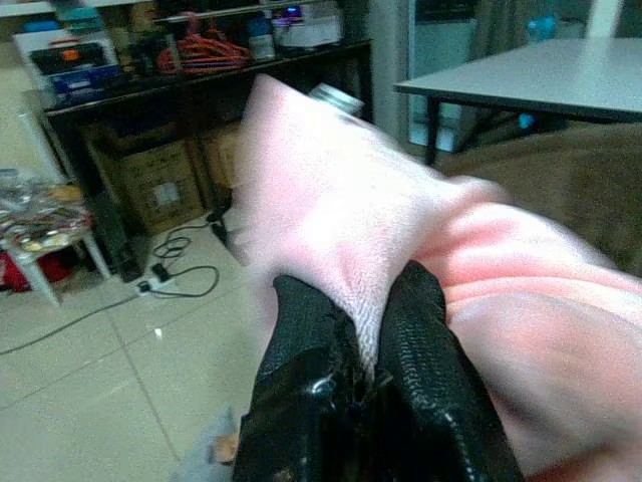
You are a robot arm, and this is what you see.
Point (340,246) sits 0.079 m from the camera.
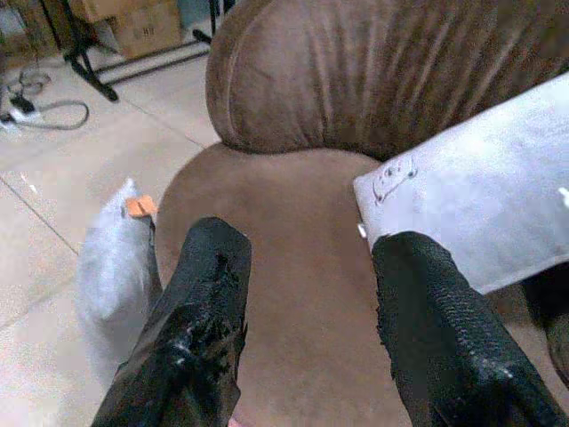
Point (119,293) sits 0.504 m from the camera.
